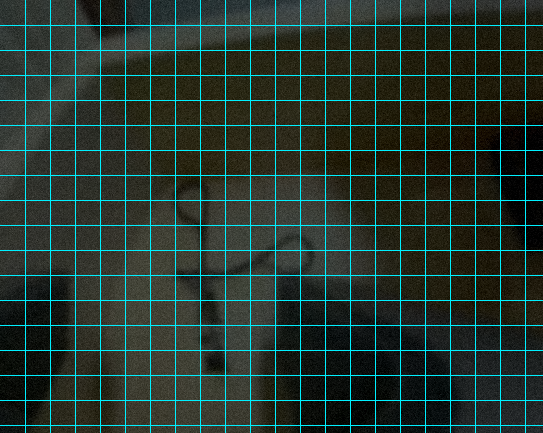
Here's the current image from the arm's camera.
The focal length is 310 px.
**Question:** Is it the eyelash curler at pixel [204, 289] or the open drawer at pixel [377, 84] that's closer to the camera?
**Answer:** the open drawer

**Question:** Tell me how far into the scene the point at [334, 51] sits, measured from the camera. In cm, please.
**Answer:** Approximately 9.7 cm.

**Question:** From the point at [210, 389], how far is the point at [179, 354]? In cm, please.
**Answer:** Around 2.2 cm, point to point.

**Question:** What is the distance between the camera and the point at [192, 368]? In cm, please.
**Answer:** The depth is 15.0 cm.

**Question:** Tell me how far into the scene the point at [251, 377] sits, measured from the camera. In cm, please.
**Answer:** Looks like 15.2 cm.

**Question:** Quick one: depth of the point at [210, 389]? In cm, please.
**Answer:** That's 14.8 cm.

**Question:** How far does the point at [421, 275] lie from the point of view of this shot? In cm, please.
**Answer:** I'd estimate 16.8 cm.

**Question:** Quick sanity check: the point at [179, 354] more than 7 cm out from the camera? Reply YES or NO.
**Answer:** YES

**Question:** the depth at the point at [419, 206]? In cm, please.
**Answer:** Looks like 17.9 cm.

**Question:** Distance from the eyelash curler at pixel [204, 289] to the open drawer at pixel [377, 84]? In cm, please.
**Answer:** Straight line: 12.4 cm.

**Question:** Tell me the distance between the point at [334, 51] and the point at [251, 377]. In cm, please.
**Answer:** Around 14.6 cm, point to point.

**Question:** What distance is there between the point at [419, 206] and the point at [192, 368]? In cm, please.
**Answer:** Best guess: 14.5 cm.

